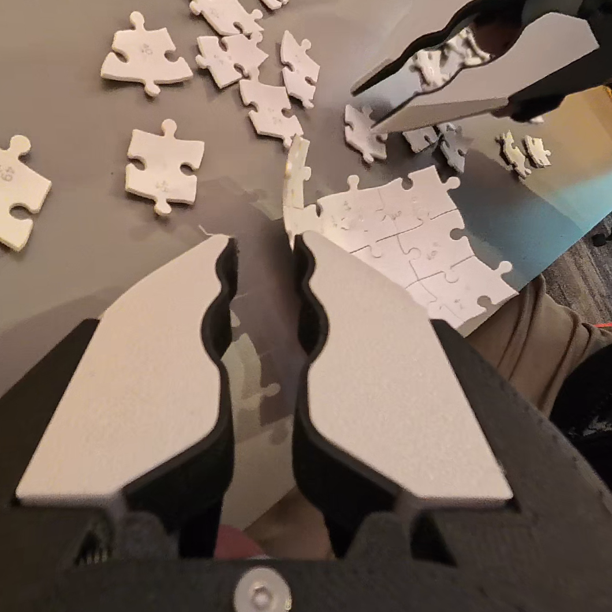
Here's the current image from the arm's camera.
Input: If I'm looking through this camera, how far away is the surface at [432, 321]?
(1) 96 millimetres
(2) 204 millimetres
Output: (1) 96 millimetres
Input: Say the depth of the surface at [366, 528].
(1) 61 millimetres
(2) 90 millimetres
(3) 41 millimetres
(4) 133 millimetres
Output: (1) 61 millimetres
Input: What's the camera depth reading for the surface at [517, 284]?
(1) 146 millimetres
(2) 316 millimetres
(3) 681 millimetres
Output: (2) 316 millimetres
